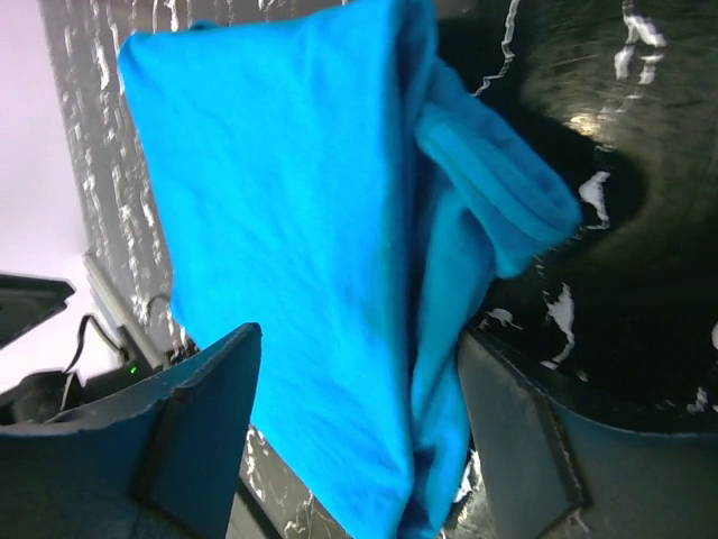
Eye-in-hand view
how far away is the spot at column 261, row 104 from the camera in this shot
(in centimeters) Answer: ~16 centimeters
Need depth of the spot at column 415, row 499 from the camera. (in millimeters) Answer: ~181 millimeters
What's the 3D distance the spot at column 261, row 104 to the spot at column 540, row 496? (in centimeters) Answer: ~15 centimeters
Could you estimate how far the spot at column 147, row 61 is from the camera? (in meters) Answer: ~0.22 meters
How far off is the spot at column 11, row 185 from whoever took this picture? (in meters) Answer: ~0.63 meters
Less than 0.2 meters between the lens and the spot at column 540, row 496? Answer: yes
